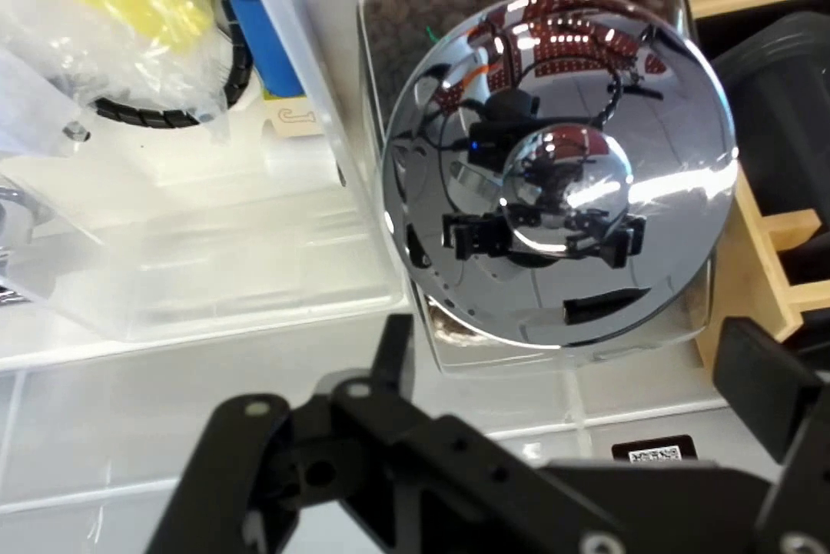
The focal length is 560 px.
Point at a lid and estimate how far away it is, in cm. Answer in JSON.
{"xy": [589, 189], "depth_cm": 19.3}
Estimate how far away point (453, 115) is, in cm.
20.5
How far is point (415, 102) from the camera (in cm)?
20.7
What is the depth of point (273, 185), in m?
0.42
